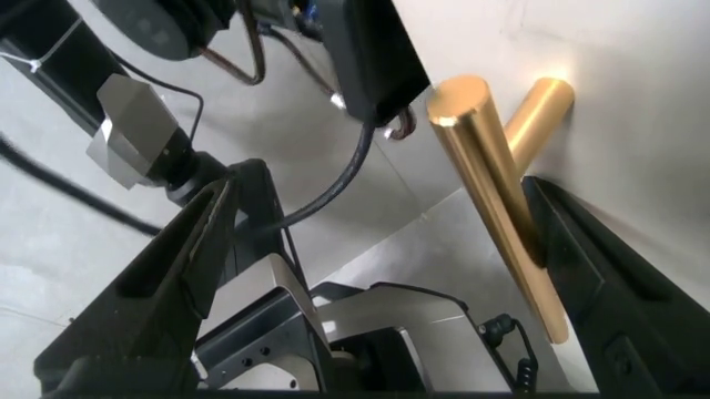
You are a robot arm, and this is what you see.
1. Report the depth value at the surface at (x=266, y=159). Give it in cm. Round it. Answer in a sentence.
Seen from the camera, the surface at (x=266, y=159) lies at a depth of 72 centimetres.
2. In this picture, how far from the camera is the surface at (x=301, y=112)? Give it in cm. Round it. Answer in a sentence.
Relative to the camera, the surface at (x=301, y=112) sits at a depth of 67 centimetres.
3. How far from the camera would you say the surface at (x=102, y=242) is? Give it in cm. Round it. Answer in a sentence.
Seen from the camera, the surface at (x=102, y=242) lies at a depth of 70 centimetres.
4. Report the depth value at the surface at (x=404, y=237). Give it in cm. Round it. Answer in a sentence.
From where the picture was taken, the surface at (x=404, y=237) is about 94 centimetres away.
5. If you measured straight from the surface at (x=301, y=112) to the surface at (x=404, y=237) with a ruler, what would you get? Give it in cm. Round it. Answer in a sentence.
distance from the surface at (x=301, y=112) to the surface at (x=404, y=237) is roughly 44 centimetres
